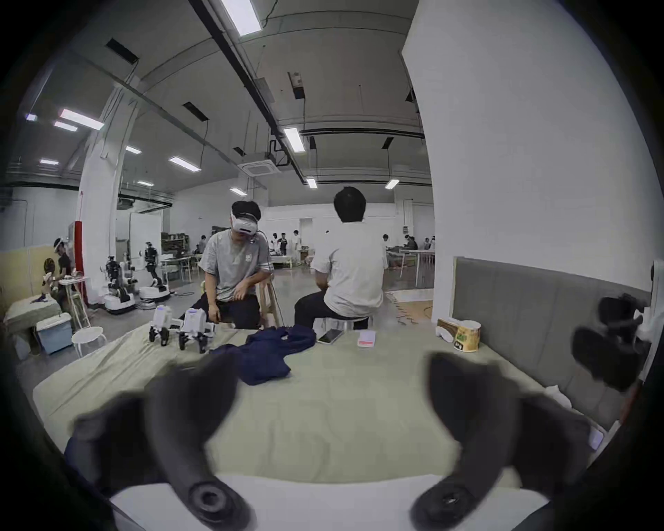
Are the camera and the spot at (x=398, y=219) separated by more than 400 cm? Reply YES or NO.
YES

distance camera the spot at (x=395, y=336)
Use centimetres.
about 90.3 cm

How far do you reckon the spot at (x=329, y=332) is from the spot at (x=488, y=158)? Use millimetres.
about 1235 mm

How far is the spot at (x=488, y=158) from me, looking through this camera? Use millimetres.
about 686 mm

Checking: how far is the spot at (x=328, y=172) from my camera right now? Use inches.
about 347.5 in

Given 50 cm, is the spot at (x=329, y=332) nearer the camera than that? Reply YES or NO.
NO

